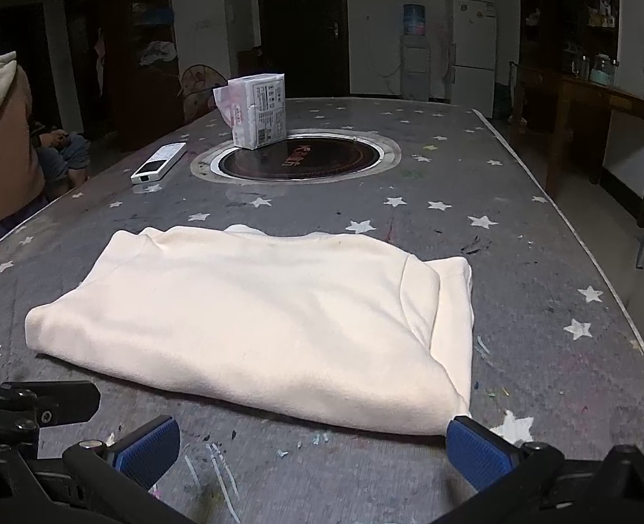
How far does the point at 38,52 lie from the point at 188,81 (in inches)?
74.99

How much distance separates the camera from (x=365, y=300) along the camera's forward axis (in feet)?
0.803

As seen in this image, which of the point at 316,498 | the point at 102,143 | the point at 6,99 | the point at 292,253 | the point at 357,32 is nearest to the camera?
the point at 316,498

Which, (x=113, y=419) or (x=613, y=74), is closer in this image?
(x=113, y=419)

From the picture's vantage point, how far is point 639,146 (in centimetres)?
199.3

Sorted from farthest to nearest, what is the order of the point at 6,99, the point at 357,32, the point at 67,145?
1. the point at 357,32
2. the point at 67,145
3. the point at 6,99

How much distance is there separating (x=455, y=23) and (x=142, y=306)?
463.5 centimetres

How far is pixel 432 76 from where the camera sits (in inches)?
170.94

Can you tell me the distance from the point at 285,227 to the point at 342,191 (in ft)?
0.351

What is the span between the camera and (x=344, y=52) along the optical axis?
175.67 inches

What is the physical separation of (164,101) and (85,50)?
4.053 feet

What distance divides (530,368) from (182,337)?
0.672ft

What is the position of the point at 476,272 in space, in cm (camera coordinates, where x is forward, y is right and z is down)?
(31.1, 12.2, 0.6)

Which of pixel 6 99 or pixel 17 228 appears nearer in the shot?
pixel 17 228

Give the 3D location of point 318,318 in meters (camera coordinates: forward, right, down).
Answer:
(0.227, -0.002, 0.031)

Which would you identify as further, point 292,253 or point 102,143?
point 102,143

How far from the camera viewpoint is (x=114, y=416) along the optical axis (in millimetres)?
197

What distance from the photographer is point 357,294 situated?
250 millimetres

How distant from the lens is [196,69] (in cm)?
391.0

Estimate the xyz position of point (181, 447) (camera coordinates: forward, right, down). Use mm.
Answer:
(181, -70, 90)

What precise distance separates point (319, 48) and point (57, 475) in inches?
201.38

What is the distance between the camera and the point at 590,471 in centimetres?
7.0

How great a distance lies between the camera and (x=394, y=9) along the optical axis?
410.0 cm
